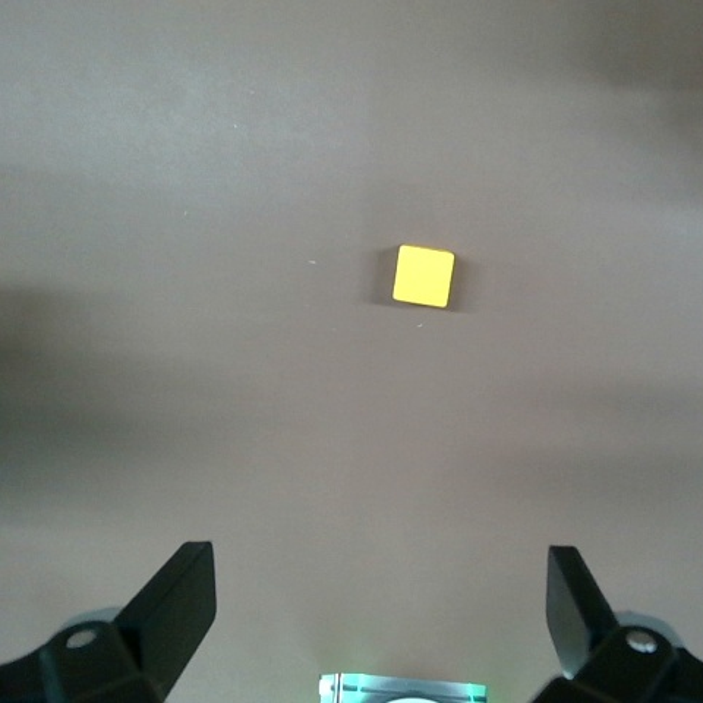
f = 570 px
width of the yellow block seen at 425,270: 49mm.
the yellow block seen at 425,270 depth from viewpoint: 513mm.
